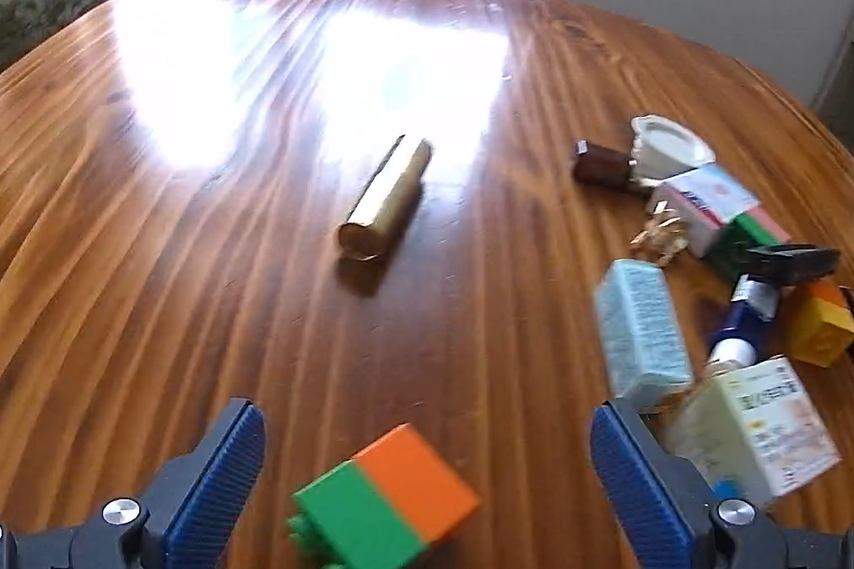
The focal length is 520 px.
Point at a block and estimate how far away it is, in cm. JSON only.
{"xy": [406, 471], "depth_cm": 13.2}
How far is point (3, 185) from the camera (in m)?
0.222
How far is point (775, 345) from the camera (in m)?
0.236
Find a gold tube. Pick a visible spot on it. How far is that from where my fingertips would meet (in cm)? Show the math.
Where the fingertips would meet: at (422, 403), depth ≈ 13.1 cm
Gold tube: at (382, 209), depth ≈ 22.3 cm
Ahead = object depth - fingertip depth = 22.3 - 13.1 = 9.2 cm
Right of the fingertips ≈ -1.7 cm
Down from the fingertips ≈ -6.0 cm
Distance = sqrt(ahead^2 + right^2 + down^2) = sqrt(9.2^2 + (-1.7)^2 + (-6.0)^2) = 11.1 cm
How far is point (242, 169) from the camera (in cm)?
26.2
